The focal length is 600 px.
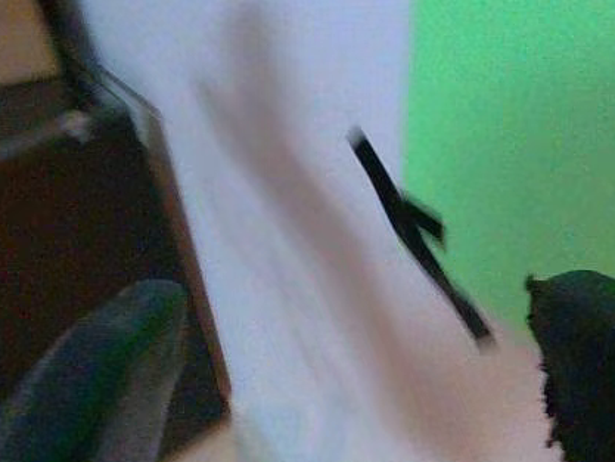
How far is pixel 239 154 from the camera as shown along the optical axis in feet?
1.439

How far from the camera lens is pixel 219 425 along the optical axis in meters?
0.863

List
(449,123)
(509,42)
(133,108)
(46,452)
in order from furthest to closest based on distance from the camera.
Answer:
(133,108) > (449,123) > (509,42) > (46,452)

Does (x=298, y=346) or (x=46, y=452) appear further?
(x=298, y=346)

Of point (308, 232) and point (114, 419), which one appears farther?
point (308, 232)

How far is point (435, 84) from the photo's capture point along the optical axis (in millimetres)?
224

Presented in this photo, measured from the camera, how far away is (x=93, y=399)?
2.57 inches

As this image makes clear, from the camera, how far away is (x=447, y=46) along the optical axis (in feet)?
0.691

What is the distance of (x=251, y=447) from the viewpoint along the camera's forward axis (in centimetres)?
86.1

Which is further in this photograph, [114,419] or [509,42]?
[509,42]

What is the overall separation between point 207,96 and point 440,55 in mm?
260

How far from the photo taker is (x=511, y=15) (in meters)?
0.182

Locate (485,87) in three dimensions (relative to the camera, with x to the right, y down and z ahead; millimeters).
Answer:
(61, -49, 203)

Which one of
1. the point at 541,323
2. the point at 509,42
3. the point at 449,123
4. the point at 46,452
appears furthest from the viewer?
the point at 449,123

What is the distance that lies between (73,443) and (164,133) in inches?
20.68

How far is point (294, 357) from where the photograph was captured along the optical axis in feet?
1.837

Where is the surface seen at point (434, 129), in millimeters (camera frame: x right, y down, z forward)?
(50, -40, 235)

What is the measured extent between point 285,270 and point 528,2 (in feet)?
1.069

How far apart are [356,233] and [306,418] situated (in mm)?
350

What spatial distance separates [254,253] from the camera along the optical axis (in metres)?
0.516

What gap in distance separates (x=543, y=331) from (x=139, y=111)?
1.669ft

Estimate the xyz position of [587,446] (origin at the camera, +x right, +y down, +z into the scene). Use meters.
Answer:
(0.041, 0.031, 0.085)

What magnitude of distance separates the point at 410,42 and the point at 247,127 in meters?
0.198
